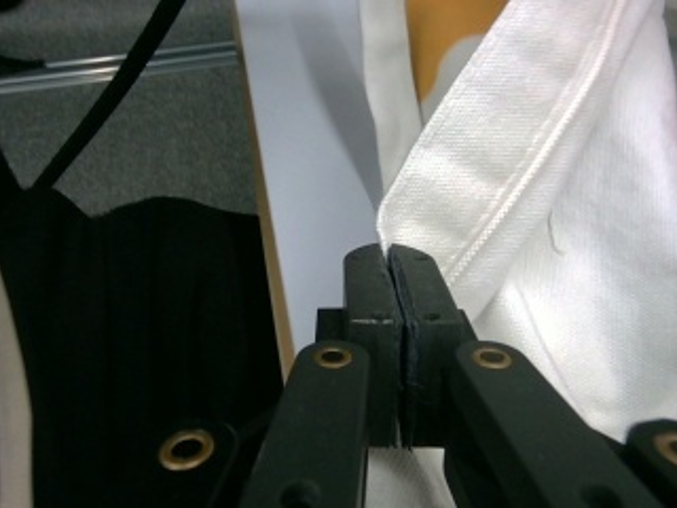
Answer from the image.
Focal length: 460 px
**Camera distance of the point at (288, 405)? Measure in cm. Roughly is fine.**
The point at (288, 405) sits about 6 centimetres away.

**Find the real distance, not the image one, between the point at (430, 358) and the point at (356, 204). Measure in cm. Roughly is fine.**
Close to 13 centimetres.

**Judging from the image, how far is the point at (400, 68) from the point at (68, 111)? Measure in cm. Roughly is fine.**
Best guess: 119 centimetres.

**Tell me how much more distant the point at (400, 68) is than the point at (358, 329). Measure in cm. Roughly is fine.**
Just about 8 centimetres.

**Checking: how far is the point at (356, 204) from my camera right now? Measure in cm. Roughly is fine.**
About 20 centimetres.

**does the point at (591, 297) sit further than 7 centimetres away from the lens**
Yes

**I need to know: is the point at (430, 358) over 10 centimetres from the camera?**
No

